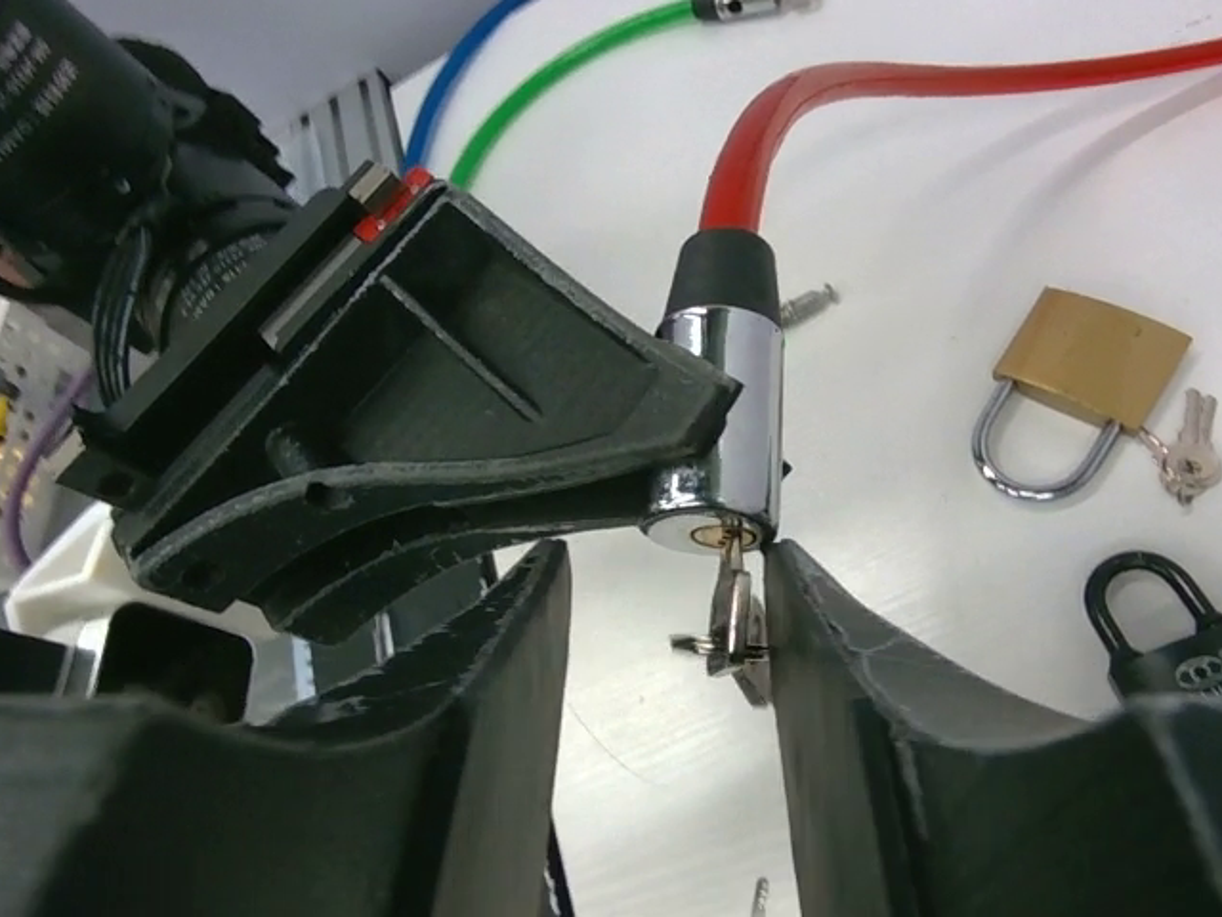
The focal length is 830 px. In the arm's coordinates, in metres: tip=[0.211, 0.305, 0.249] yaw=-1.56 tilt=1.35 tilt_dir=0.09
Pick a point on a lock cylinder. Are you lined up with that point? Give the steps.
Lock cylinder: pixel (718, 491)
Going straight down, the gripper lands at: (668, 554)
Offset right in the image ~ 0.014 m
Offset up in the image ~ 0.005 m
Image right, in the arm's axes = (cos(yaw), sin(yaw)) = (cos(-1.56), sin(-1.56)) = (0.011, -1.000)
Image up, in the arm's axes = (-sin(yaw), cos(yaw)) = (1.000, 0.011)
Move = offset right * image right + offset up * image up = 0.014 * (0.011, -1.000) + 0.005 * (1.000, 0.011) = (0.005, -0.014) m
Target = tip + move = (0.211, 0.305) + (0.005, -0.014) = (0.216, 0.291) m
Distance to move = sqrt(0.005**2 + (-0.014)**2) = 0.015 m
Lined up (within 0.02 m)? 0.015 < 0.02, so yes
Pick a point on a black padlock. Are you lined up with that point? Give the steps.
Black padlock: pixel (1219, 663)
Going straight down, the gripper lands at: (668, 554)
Offset right in the image ~ 0.136 m
Offset up in the image ~ 0.013 m, ignoring height (the point only appears below the landing spot because of the viewpoint)
Image right, in the arm's axes = (cos(yaw), sin(yaw)) = (cos(-1.56), sin(-1.56)) = (0.011, -1.000)
Image up, in the arm's axes = (-sin(yaw), cos(yaw)) = (1.000, 0.011)
Move = offset right * image right + offset up * image up = 0.136 * (0.011, -1.000) + 0.013 * (1.000, 0.011) = (0.014, -0.136) m
Target = tip + move = (0.211, 0.305) + (0.014, -0.136) = (0.225, 0.169) m
Distance to move = sqrt(0.014**2 + (-0.136)**2) = 0.137 m
Lined up (within 0.02 m)? 0.137 >= 0.02, so no
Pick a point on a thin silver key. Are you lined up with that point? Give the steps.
Thin silver key: pixel (1190, 467)
Going straight down, the gripper lands at: (668, 554)
Offset right in the image ~ 0.151 m
Offset up in the image ~ 0.098 m
Image right, in the arm's axes = (cos(yaw), sin(yaw)) = (cos(-1.56), sin(-1.56)) = (0.011, -1.000)
Image up, in the arm's axes = (-sin(yaw), cos(yaw)) = (1.000, 0.011)
Move = offset right * image right + offset up * image up = 0.151 * (0.011, -1.000) + 0.098 * (1.000, 0.011) = (0.100, -0.150) m
Target = tip + move = (0.211, 0.305) + (0.100, -0.150) = (0.311, 0.155) m
Distance to move = sqrt(0.100**2 + (-0.150)**2) = 0.180 m
Lined up (within 0.02 m)? 0.180 >= 0.02, so no
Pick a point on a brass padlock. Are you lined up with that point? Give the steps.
Brass padlock: pixel (1089, 362)
Going straight down, the gripper lands at: (668, 554)
Offset right in the image ~ 0.120 m
Offset up in the image ~ 0.149 m
Image right, in the arm's axes = (cos(yaw), sin(yaw)) = (cos(-1.56), sin(-1.56)) = (0.011, -1.000)
Image up, in the arm's axes = (-sin(yaw), cos(yaw)) = (1.000, 0.011)
Move = offset right * image right + offset up * image up = 0.120 * (0.011, -1.000) + 0.149 * (1.000, 0.011) = (0.150, -0.118) m
Target = tip + move = (0.211, 0.305) + (0.150, -0.118) = (0.361, 0.187) m
Distance to move = sqrt(0.150**2 + (-0.118)**2) = 0.191 m
Lined up (within 0.02 m)? 0.191 >= 0.02, so no
